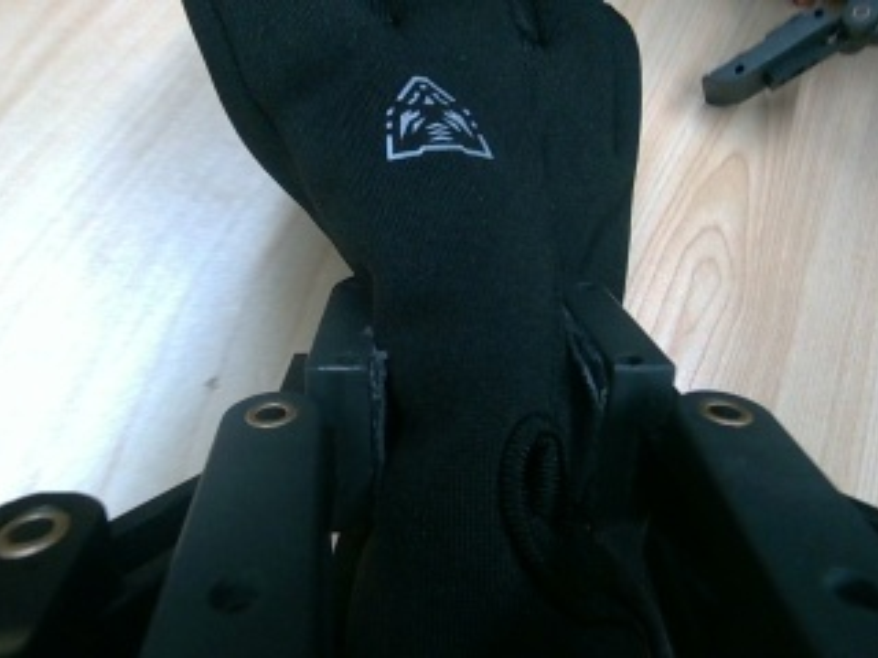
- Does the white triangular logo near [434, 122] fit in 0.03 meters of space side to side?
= Yes.
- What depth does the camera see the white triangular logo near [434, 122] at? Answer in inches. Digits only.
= 3.8
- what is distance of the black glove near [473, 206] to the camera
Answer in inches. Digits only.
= 3.6
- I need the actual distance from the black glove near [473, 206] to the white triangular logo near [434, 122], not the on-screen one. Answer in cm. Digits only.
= 1.7
